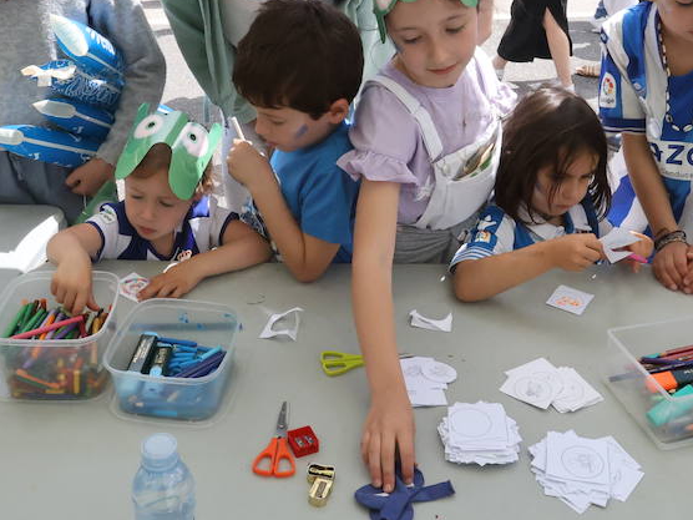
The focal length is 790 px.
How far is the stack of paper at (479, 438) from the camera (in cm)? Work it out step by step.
Edges: (438, 433), (519, 433)
Physical size ≈ 11.7 cm
Size in pixels = 519 - 438 = 81 px
Depth = focal length × physical size / size in pixels = 790 × 11.7 / 81 = 114.1 cm
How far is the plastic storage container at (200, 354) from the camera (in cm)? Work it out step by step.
Edges: (105, 360), (233, 360)
Physical size ≈ 20.7 cm
Size in pixels = 233 - 105 = 128 px
Depth = focal length × physical size / size in pixels = 790 × 20.7 / 128 = 127.8 cm
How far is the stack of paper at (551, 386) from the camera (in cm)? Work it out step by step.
Edges: (506, 372), (600, 401)
Physical size ≈ 15.4 cm
Size in pixels = √((600 - 506)² + (401 - 372)²) = 98 px
Depth = focal length × physical size / size in pixels = 790 × 15.4 / 98 = 124.1 cm
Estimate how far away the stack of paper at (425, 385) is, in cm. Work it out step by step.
Edges: (403, 376), (457, 376)
Physical size ≈ 8.6 cm
Size in pixels = 457 - 403 = 54 px
Depth = focal length × physical size / size in pixels = 790 × 8.6 / 54 = 125.8 cm
